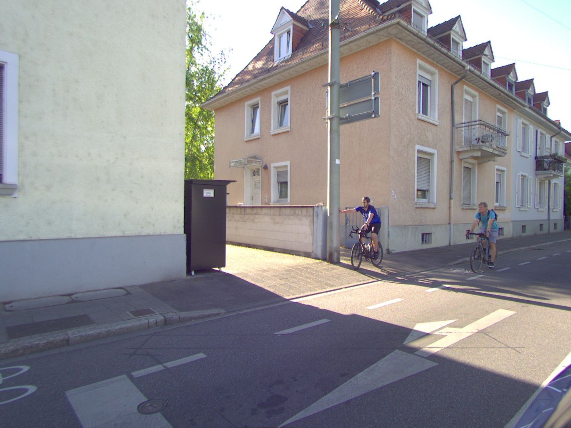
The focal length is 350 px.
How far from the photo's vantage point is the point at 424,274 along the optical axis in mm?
8854

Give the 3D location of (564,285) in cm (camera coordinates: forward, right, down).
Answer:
(759, 578, 142)

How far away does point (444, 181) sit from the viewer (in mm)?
14938

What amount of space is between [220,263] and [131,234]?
208cm

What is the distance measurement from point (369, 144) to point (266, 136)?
601 cm

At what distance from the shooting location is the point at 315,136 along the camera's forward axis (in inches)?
582

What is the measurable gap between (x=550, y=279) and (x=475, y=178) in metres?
9.97

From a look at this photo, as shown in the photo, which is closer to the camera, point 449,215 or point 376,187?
point 376,187

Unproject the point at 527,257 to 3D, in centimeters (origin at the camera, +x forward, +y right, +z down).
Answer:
(1232, 817, 142)

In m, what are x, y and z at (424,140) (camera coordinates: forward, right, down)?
(13.70, 5.29, -2.70)

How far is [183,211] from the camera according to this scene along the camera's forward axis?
715cm

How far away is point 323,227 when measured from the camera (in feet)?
32.6

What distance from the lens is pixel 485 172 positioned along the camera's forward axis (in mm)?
17823

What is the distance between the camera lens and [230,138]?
19.6 m

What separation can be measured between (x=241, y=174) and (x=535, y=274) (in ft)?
44.4

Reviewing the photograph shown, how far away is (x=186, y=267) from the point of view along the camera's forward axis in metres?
7.11

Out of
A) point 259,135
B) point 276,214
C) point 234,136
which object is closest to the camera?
point 276,214

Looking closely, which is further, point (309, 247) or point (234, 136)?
point (234, 136)

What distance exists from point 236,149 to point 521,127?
16763 millimetres

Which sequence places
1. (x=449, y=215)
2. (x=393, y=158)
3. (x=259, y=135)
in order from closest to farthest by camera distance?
(x=393, y=158), (x=449, y=215), (x=259, y=135)

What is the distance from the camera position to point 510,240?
17434 millimetres

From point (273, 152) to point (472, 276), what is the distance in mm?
10539

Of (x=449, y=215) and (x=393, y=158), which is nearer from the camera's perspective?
(x=393, y=158)
